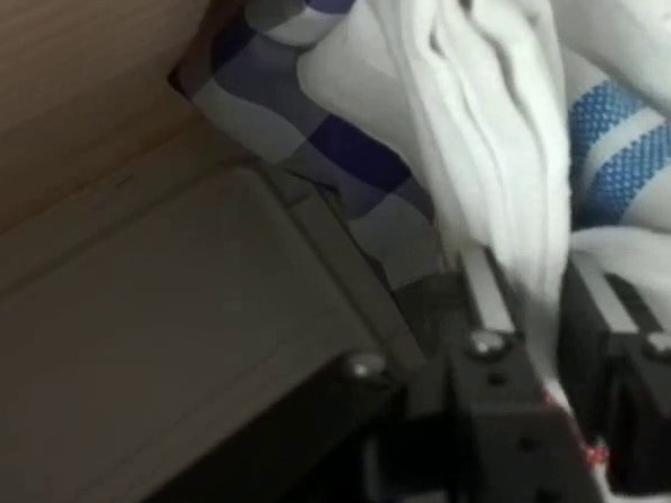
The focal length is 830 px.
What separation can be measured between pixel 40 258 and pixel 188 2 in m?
0.155

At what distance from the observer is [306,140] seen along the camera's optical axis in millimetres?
316

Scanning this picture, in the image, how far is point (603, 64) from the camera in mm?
175

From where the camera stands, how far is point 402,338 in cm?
42.1

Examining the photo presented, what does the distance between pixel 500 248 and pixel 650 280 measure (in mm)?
28

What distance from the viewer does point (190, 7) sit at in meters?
0.292

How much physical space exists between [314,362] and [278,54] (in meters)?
0.183

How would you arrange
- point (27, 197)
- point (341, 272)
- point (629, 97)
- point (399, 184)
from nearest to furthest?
point (629, 97) < point (399, 184) < point (27, 197) < point (341, 272)

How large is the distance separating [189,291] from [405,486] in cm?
28.6

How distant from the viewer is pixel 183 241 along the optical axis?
40.5 cm

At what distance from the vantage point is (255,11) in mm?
262

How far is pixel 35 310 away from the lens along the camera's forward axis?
1.237 feet

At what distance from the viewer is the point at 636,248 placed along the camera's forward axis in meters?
0.155

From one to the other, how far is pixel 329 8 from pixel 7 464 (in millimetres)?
244

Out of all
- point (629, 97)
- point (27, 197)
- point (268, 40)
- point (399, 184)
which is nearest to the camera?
point (629, 97)

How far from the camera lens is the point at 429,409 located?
0.121 metres

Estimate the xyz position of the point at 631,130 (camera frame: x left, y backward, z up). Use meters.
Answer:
(-0.059, -0.161, 0.024)

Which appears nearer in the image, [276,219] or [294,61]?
[294,61]

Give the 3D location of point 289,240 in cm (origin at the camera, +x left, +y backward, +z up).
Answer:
(2.3, -42.0, 0.6)

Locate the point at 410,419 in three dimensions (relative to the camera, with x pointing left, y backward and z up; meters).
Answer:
(-0.011, -0.120, -0.024)

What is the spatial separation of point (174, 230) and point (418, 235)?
12.9 cm

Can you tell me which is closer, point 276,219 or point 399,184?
point 399,184

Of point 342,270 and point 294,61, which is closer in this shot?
point 294,61
